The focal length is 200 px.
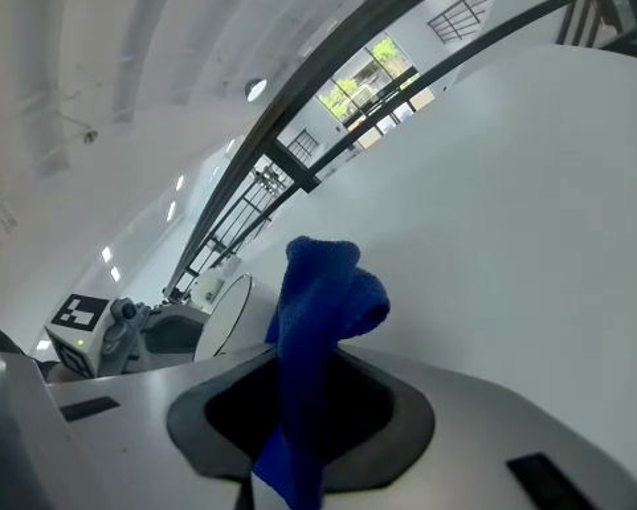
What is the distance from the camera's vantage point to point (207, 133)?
12.537ft

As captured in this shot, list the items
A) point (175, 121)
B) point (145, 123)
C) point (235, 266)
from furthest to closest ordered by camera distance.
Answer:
point (175, 121), point (145, 123), point (235, 266)

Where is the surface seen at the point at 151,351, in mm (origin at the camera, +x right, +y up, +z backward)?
(-173, -104, -159)

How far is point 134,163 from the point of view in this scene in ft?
8.189

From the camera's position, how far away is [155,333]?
0.177 metres

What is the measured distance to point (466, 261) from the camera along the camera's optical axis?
14.3 centimetres

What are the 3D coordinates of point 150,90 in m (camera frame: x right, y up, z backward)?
(-2.970, 2.932, -2.212)

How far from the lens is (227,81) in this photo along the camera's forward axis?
3.508 m

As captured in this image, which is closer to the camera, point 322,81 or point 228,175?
point 322,81

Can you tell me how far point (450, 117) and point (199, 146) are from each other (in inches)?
195.65

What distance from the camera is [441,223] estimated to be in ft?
0.597

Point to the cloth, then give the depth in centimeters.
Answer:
(313, 351), 9.1 centimeters

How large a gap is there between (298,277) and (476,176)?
8.36 inches

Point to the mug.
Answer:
(229, 311)

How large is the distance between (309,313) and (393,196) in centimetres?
23.4

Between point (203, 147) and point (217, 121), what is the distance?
0.942 metres

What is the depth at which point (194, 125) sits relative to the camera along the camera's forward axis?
11.485 ft

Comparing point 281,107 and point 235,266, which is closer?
point 281,107

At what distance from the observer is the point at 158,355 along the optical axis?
15.5 cm
